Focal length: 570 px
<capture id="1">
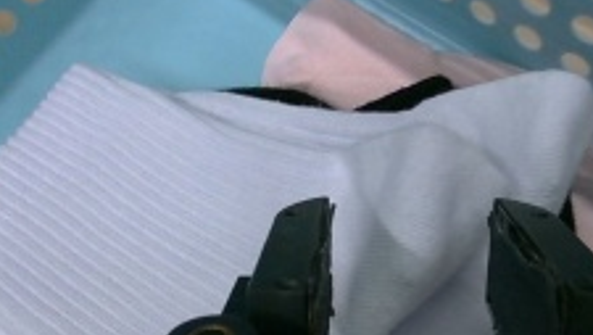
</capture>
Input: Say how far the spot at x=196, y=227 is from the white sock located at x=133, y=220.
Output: 1.8 cm
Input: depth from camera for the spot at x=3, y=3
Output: 20.8 cm
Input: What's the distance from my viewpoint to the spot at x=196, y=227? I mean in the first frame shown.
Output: 15.1 cm
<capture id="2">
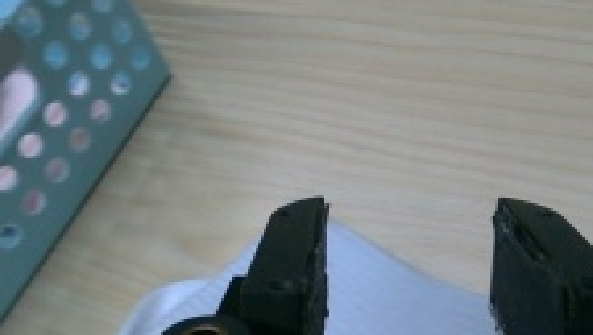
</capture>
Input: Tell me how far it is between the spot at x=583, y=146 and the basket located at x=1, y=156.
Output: 20.3 cm
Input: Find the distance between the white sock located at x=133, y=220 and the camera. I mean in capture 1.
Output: 15.7 cm
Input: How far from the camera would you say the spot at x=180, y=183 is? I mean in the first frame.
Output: 15.7 cm
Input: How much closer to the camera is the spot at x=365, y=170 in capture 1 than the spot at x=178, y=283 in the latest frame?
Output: 9.1 cm
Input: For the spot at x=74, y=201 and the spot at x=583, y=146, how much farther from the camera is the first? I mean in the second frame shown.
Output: 4.3 cm
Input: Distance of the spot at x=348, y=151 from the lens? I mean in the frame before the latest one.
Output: 13.0 cm
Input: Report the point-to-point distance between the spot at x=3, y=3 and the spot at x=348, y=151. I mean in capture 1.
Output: 14.4 cm
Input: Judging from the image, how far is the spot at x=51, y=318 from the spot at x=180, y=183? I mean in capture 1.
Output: 4.6 cm
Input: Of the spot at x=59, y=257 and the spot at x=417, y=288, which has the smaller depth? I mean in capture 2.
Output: the spot at x=417, y=288
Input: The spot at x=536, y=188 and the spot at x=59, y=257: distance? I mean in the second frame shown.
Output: 18.4 cm
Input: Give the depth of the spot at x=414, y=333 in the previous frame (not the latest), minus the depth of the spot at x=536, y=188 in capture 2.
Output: -6.9 cm
